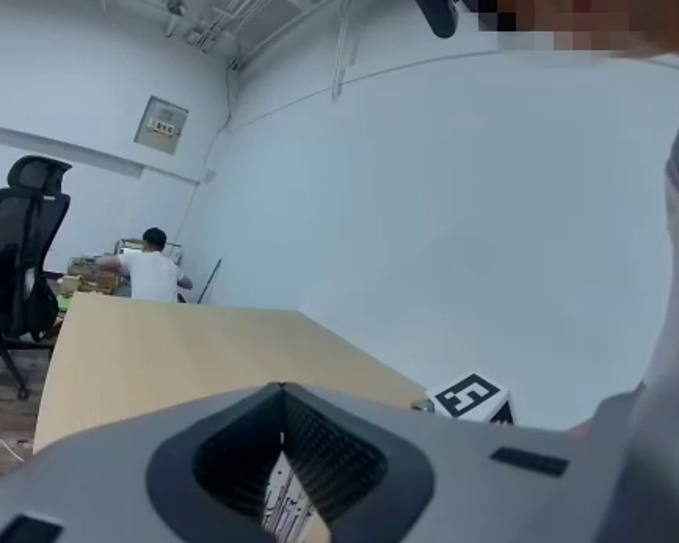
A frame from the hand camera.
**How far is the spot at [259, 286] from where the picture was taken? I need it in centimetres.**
149.9 cm

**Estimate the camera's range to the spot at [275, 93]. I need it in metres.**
1.717 m

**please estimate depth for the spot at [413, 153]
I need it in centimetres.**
100.6 cm

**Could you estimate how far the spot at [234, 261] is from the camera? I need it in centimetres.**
171.9 cm

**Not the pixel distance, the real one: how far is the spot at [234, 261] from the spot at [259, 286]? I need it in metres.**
0.408 m

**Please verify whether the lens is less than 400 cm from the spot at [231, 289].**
yep

